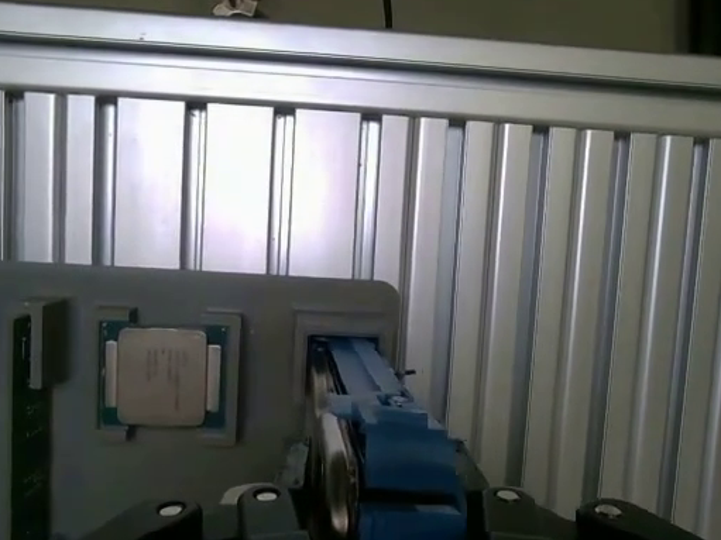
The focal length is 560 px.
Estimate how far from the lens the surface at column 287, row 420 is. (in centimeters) 24.8 cm
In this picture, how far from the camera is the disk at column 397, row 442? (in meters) 0.116 m
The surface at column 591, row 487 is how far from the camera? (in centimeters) 27.7 cm
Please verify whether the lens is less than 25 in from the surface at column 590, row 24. nope
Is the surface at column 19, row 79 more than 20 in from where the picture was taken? nope
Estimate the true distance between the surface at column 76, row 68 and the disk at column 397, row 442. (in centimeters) 21.6 cm
